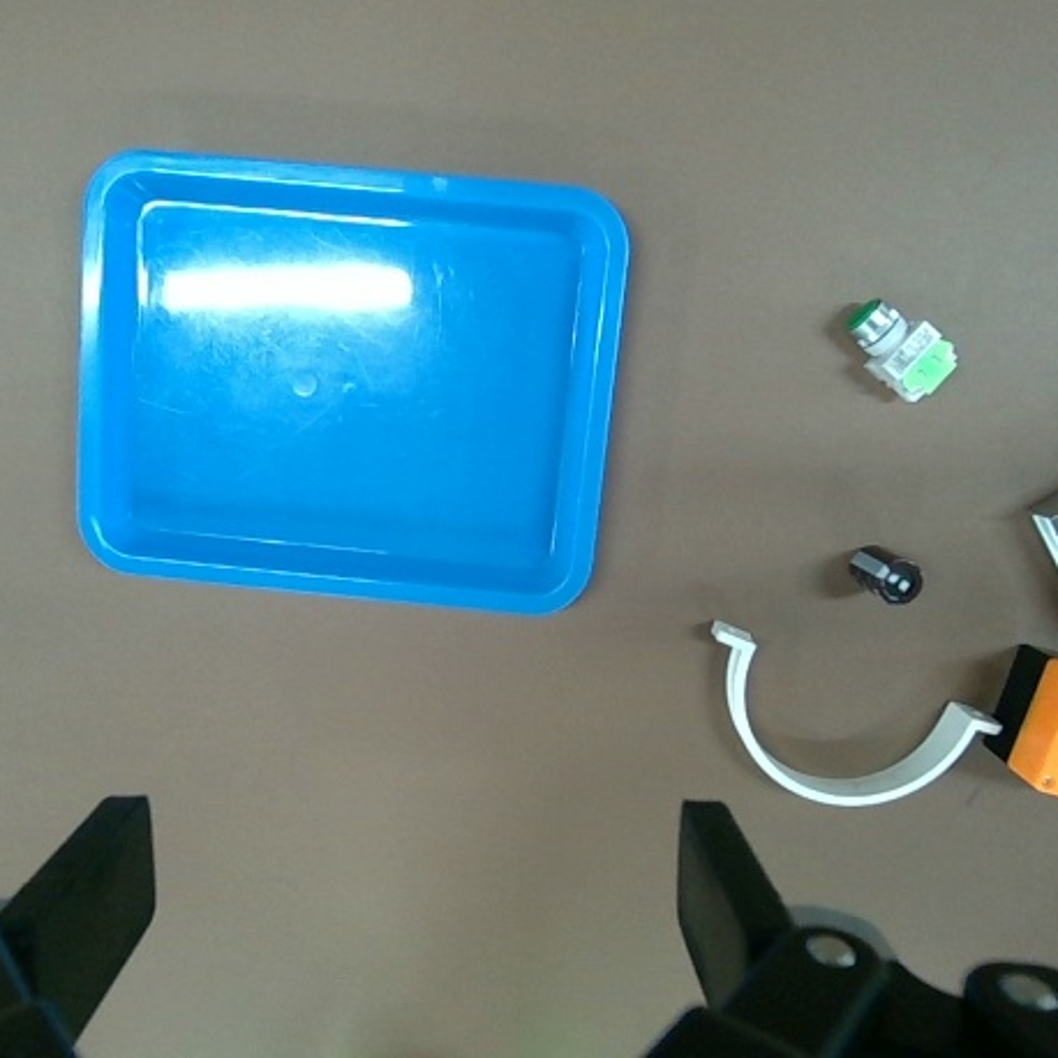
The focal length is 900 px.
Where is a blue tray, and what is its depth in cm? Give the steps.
Position in the image: (349, 366)
Endpoints: (82, 359), (609, 405)
Size in pixels = √((609 - 82)² + (405 - 359)²) = 529 px
Actual size ≈ 33.0 cm
Depth = focal length × actual size / size in pixels = 900 × 33.0 / 529 = 56.1 cm
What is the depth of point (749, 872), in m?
0.12
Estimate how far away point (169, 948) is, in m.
0.66
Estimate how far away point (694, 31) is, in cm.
53.7
